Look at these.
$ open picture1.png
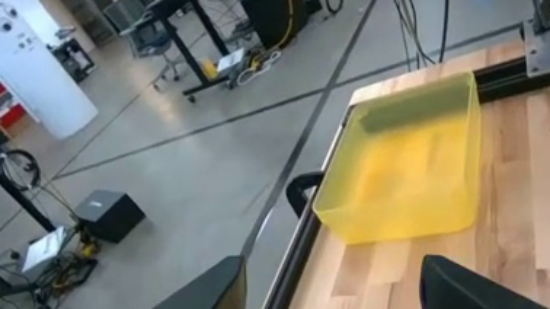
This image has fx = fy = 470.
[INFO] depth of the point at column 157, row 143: 440 centimetres
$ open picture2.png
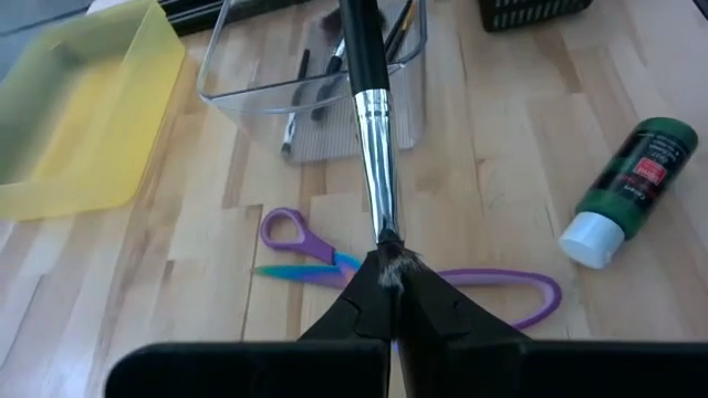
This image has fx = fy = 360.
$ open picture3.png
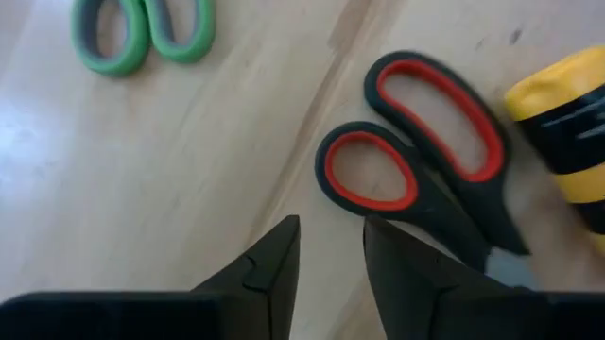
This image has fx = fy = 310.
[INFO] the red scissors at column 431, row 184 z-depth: 13 centimetres
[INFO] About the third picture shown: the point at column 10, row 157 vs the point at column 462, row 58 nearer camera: the point at column 462, row 58
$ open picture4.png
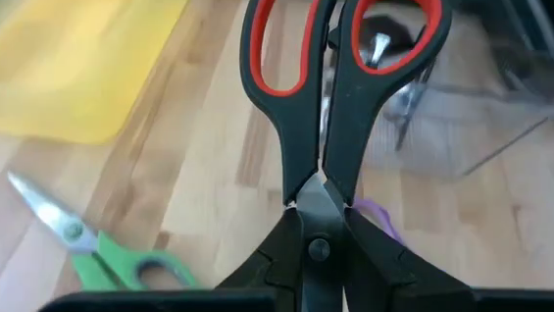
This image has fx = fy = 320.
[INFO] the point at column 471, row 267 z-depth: 21 centimetres
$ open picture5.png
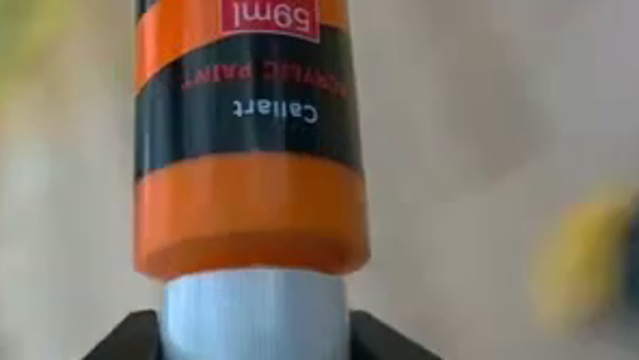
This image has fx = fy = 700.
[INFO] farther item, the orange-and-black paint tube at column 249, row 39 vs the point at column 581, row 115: the point at column 581, row 115
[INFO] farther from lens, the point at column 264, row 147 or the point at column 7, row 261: the point at column 7, row 261
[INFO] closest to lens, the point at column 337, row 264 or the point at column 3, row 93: the point at column 337, row 264
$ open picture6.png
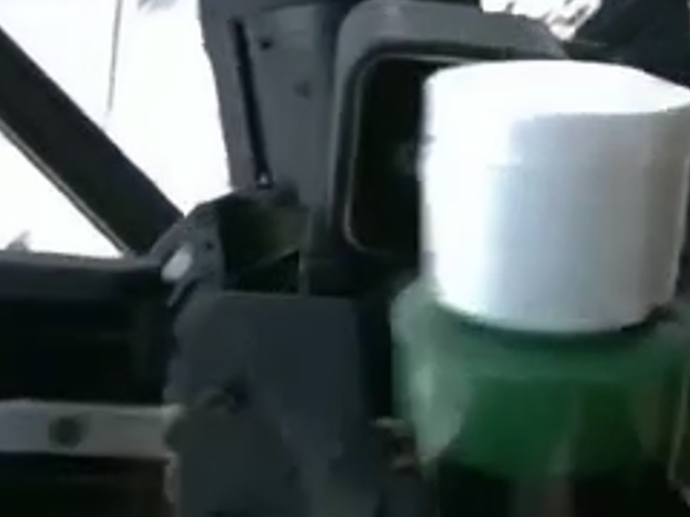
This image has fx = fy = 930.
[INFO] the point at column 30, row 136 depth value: 56 centimetres
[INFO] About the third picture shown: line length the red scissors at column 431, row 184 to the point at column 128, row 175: 15 centimetres
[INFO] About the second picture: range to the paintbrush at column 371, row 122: 10 centimetres
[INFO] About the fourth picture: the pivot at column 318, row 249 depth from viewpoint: 10 centimetres
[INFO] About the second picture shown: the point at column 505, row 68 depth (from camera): 30 centimetres
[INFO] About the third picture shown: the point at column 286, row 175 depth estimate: 14 centimetres
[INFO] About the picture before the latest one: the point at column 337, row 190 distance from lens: 9 centimetres
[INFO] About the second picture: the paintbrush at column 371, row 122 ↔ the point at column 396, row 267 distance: 4 centimetres
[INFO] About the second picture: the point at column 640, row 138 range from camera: 21 centimetres
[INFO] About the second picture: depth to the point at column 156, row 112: 40 centimetres
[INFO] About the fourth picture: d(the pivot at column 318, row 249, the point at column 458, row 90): 29 centimetres
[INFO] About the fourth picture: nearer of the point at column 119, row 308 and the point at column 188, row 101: the point at column 119, row 308
